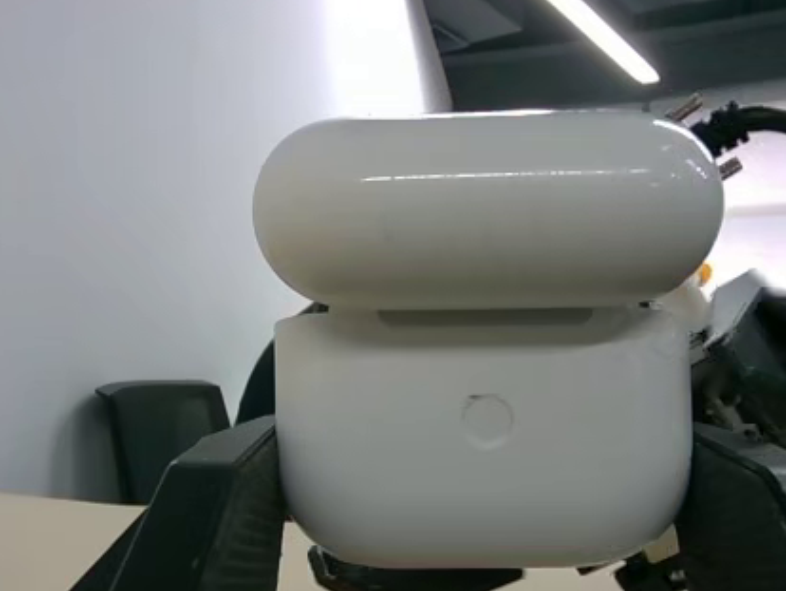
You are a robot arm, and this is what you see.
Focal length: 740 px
Input: From this photo, how wide is the case (millimeters)?
Output: ~50 mm
